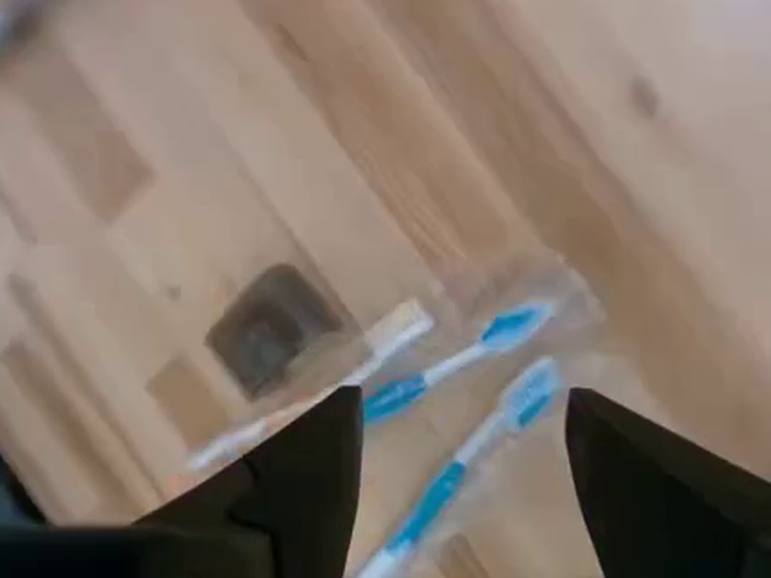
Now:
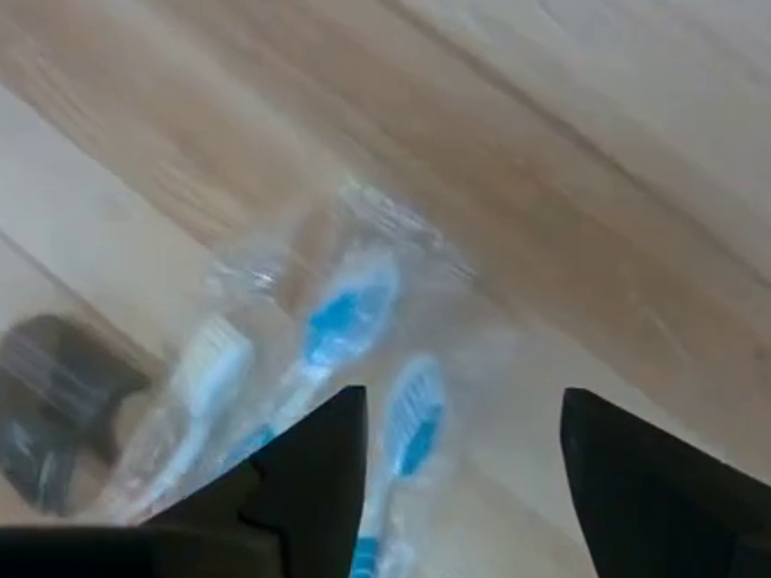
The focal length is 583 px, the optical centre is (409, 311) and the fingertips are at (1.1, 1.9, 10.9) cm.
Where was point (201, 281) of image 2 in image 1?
[412, 277]
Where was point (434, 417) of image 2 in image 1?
[550, 394]
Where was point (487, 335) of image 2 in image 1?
[587, 356]
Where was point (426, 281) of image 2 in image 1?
[569, 319]
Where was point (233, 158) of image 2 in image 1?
[467, 213]
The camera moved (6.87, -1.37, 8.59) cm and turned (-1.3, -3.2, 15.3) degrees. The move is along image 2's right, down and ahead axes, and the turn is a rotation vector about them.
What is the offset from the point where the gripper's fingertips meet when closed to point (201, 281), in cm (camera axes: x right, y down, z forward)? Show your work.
Same point in image 1: (412, 277)
Lens distortion: small
Corrected for the turn = (412, 277) rotated by (1.3, 3.2, -15.3) degrees = (433, 260)
Shift in x = 433 − 201 = 232 px
Pixels from centre = 433 − 409 = 24 px
Depth = (focal length × move right − pixels from centre × move ahead) / shift = (583 × 6.87 − 24 × 8.59) / 232 = (4005.21 − 206.16) / 232 = 3799.05 / 232 = 16.4 cm
Right of the camera = (x − centre x) × depth / focal length = (201 − 409) × 16.4 / 583 = -5.9 cm
Down from the camera = (y − centre y) × depth / focal length = (281 − 311) × 16.4 / 583 = -0.8 cm
From the fingertips = (right, down, depth) − fingertips = (-5.9, -0.8, 16.4) − (1.1, 1.9, 10.9) = (-7.0, -2.7, 5.5) cm
Is that point where the fingertips would close? no
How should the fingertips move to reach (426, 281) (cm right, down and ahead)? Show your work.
Same point in image 1: (569, 319)
Lens distortion: small
Corrected for the turn = (569, 319) rotated by (1.3, 3.2, -15.3) degrees = (599, 258)
Shift in x = 599 − 426 = 173 px
Pixels from centre = 599 − 409 = 190 px
Depth = (focal length × move right − pixels from centre × move ahead) / shift = (583 × 6.87 − 190 × 8.59) / 173 = (4005.21 − 1632.1) / 173 = 2373.11 / 173 = 13.7 cm
Right of the camera = (x − centre x) × depth / focal length = (426 − 409) × 13.7 / 583 = 0.4 cm
Down from the camera = (y − centre y) × depth / focal length = (281 − 311) × 13.7 / 583 = -0.7 cm
From the fingertips = (right, down, depth) − fingertips = (0.4, -0.7, 13.7) − (1.1, 1.9, 10.9) = (-0.7, -2.6, 2.8) cm
Is that point where the fingertips would close? no
